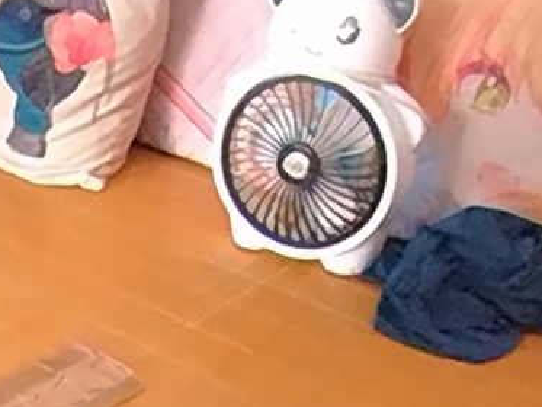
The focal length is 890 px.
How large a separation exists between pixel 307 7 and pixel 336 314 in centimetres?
31.2

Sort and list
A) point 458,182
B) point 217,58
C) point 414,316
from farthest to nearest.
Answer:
point 217,58
point 458,182
point 414,316

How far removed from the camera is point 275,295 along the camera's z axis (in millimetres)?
922

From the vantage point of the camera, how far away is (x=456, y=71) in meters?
0.959

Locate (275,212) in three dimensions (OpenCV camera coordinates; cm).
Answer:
(0.5, 1.1, 99.5)

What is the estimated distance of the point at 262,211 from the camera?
1.010 m

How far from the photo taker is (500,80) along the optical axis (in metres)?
0.931

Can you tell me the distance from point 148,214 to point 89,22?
0.245 metres

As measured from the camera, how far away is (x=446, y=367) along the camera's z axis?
0.828 metres

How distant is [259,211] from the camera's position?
1.012 metres

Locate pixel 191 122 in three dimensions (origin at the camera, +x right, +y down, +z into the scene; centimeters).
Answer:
(-10.8, -10.9, 120.4)

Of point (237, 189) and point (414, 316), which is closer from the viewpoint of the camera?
point (414, 316)

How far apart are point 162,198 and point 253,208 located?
0.181 m

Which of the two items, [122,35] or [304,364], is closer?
[304,364]

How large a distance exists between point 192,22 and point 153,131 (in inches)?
7.05

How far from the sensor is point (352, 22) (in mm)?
877

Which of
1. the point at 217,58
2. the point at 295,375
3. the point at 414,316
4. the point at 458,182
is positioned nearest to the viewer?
the point at 295,375

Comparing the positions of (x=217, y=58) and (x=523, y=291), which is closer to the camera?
(x=523, y=291)

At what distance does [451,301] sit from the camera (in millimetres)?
887

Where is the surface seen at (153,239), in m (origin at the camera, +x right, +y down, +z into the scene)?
(-0.137, 0.042, 1.035)

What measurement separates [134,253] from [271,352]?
0.814 feet

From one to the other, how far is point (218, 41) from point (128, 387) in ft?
1.771

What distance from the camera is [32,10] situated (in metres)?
1.121
